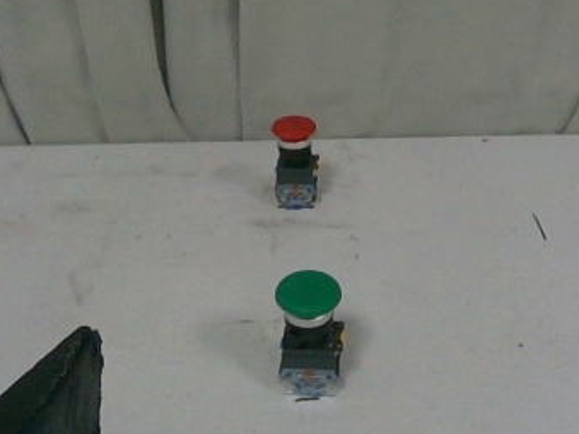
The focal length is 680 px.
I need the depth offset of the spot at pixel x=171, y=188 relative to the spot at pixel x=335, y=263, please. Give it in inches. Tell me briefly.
4.1 in.
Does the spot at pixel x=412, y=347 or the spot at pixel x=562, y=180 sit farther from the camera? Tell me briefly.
the spot at pixel x=562, y=180
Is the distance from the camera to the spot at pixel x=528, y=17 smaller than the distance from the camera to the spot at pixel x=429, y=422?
no
